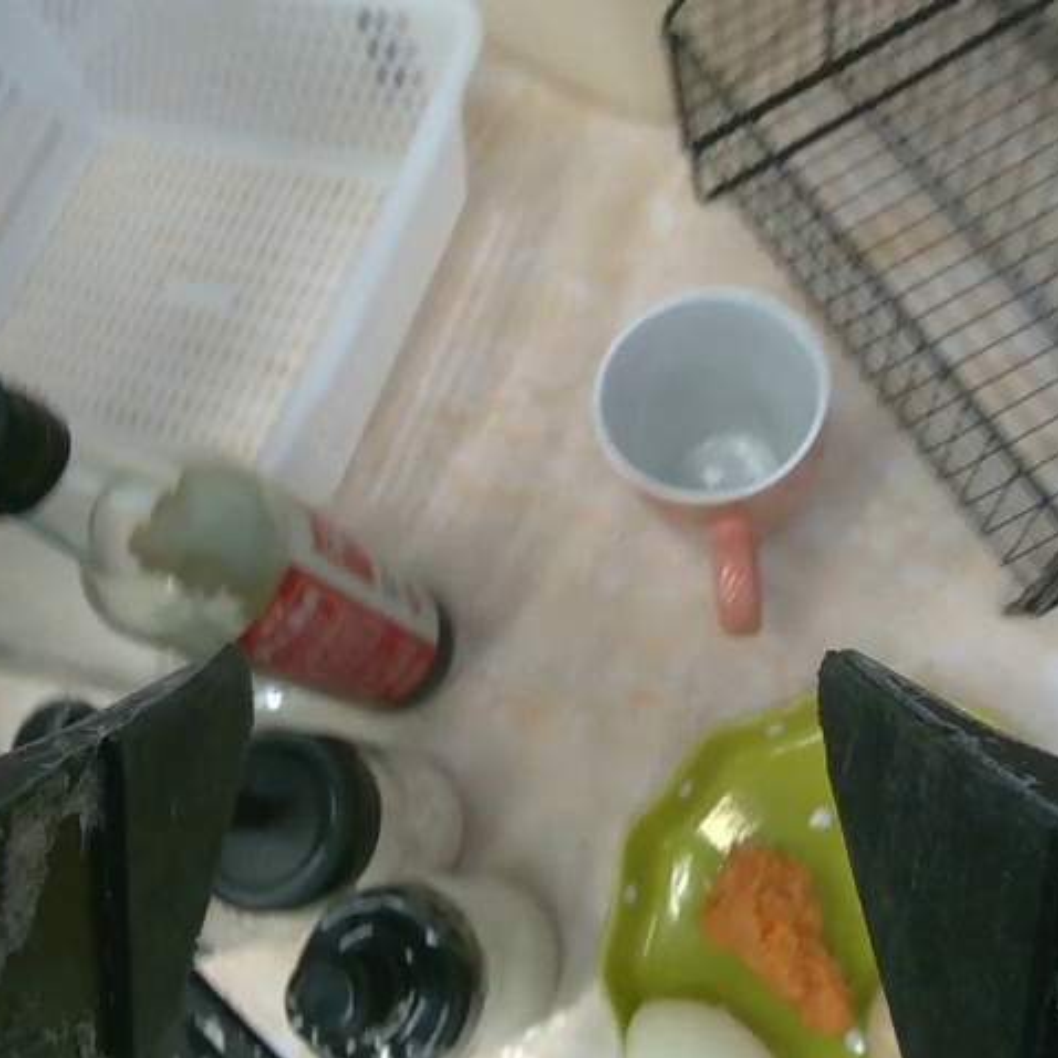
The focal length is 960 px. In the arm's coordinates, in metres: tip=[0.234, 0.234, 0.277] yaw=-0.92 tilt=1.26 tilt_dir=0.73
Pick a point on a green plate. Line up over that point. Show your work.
Green plate: pixel (749, 791)
Where the gripper would land: (699, 822)
Offset right in the image: about 0.020 m
Offset up in the image: about 0.011 m
Image right, in the arm's axes = (cos(yaw), sin(yaw)) = (cos(-0.92), sin(-0.92)) = (0.606, -0.796)
Image up, in the arm's axes = (-sin(yaw), cos(yaw)) = (0.796, 0.606)
Move = offset right * image right + offset up * image up = 0.020 * (0.606, -0.796) + 0.011 * (0.796, 0.606) = (0.021, -0.009) m
Goal = tip + move = (0.234, 0.234) + (0.021, -0.009) = (0.255, 0.225) m
Distance to move = sqrt(0.021^2 + (-0.009)^2) = 0.023 m
Already lined up (within 0.02 m)? 0.023 >= 0.02, so no
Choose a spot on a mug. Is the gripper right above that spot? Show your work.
Mug: pixel (711, 403)
Where the gripper would land: (699, 822)
Offset right in the image: about 0.018 m
Offset up in the image: about 0.160 m
Image right, in the arm's axes = (cos(yaw), sin(yaw)) = (cos(-0.92), sin(-0.92)) = (0.606, -0.796)
Image up, in the arm's axes = (-sin(yaw), cos(yaw)) = (0.796, 0.606)
Move = offset right * image right + offset up * image up = 0.018 * (0.606, -0.796) + 0.160 * (0.796, 0.606) = (0.138, 0.083) m
Goal = tip + move = (0.234, 0.234) + (0.138, 0.083) = (0.372, 0.317) m
Distance to move = sqrt(0.138^2 + 0.083^2) = 0.161 m
Lined up (within 0.02 m)? 0.161 >= 0.02, so no
